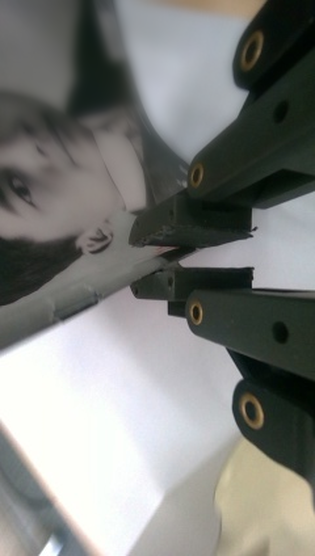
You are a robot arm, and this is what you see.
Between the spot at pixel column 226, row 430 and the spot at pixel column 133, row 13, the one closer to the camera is the spot at pixel column 226, row 430.
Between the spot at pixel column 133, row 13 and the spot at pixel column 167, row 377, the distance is 35.1 centimeters.
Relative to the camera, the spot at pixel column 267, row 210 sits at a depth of 22.0 centimeters.
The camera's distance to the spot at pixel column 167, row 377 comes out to 26.3 centimeters.
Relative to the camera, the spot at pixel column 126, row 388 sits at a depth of 28.4 centimeters.
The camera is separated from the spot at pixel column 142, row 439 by 27.7 centimeters.
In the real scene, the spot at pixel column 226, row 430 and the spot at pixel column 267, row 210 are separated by 18.4 centimeters, point to point.
